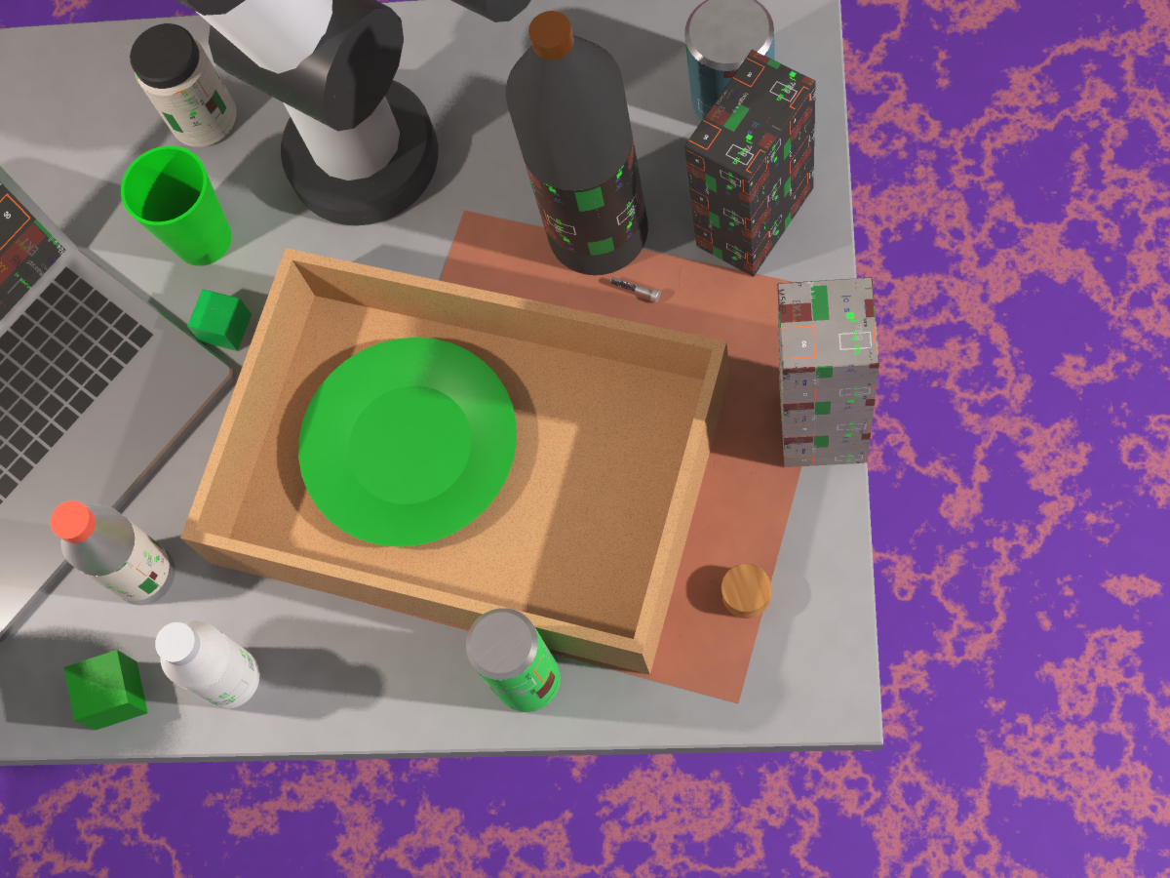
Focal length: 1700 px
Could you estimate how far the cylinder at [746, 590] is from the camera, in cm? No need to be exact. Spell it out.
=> One hundred thirty-four centimetres
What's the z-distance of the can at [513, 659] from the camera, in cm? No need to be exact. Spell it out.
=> One hundred twenty-three centimetres
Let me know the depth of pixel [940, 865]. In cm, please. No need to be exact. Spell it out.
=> Two hundred sixteen centimetres
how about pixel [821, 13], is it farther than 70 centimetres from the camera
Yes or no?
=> Yes
